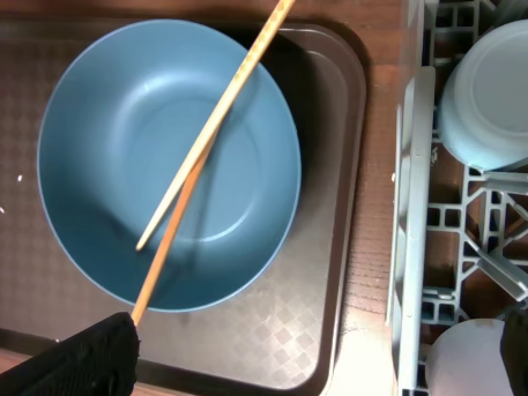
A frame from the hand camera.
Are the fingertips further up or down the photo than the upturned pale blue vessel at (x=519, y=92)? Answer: down
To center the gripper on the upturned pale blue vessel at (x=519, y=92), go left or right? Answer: right
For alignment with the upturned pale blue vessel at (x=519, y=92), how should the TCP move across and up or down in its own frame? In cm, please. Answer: right by 8.9; up by 4.9
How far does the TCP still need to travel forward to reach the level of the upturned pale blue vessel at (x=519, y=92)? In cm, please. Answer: 9.5
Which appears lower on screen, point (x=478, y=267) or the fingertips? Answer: the fingertips
